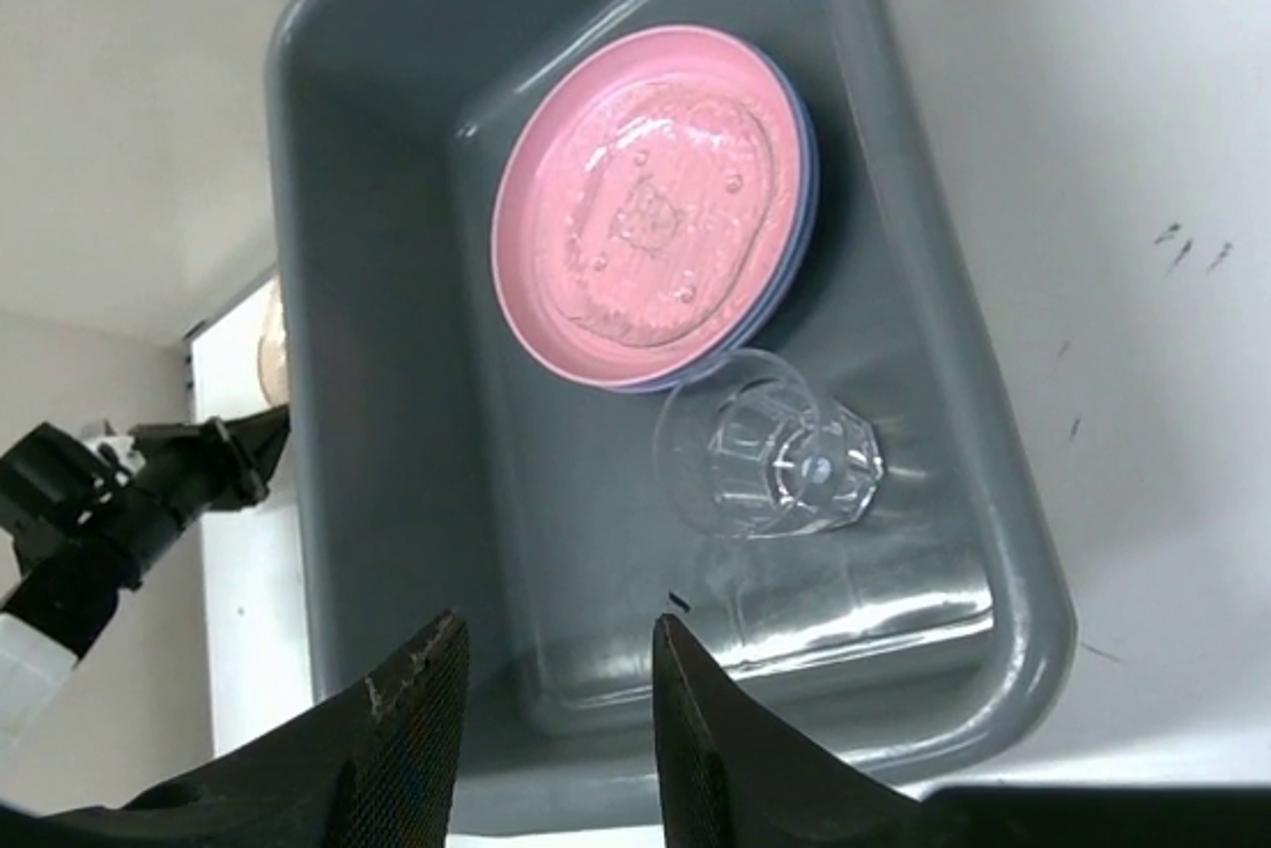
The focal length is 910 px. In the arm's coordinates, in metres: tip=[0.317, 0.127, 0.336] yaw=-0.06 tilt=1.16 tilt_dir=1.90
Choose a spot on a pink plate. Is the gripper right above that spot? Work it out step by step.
Pink plate: at (651, 184)
Spot straight below the gripper: (1069, 641)
Gap right in the image ≈ -0.190 m
Gap up in the image ≈ 0.256 m
Image right, in the arm's axes = (cos(yaw), sin(yaw)) = (cos(-0.06), sin(-0.06)) = (0.998, -0.060)
Image up, in the arm's axes = (-sin(yaw), cos(yaw)) = (0.060, 0.998)
Move = gap right × image right + gap up × image up = -0.190 × (0.998, -0.060) + 0.256 × (0.060, 0.998) = (-0.174, 0.267) m
New position = tip + move = (0.317, 0.127) + (-0.174, 0.267) = (0.143, 0.394) m
Distance to move = √((-0.174)² + 0.267²) = 0.319 m
Lined up (within 0.02 m)? 0.319 ≥ 0.02, so no
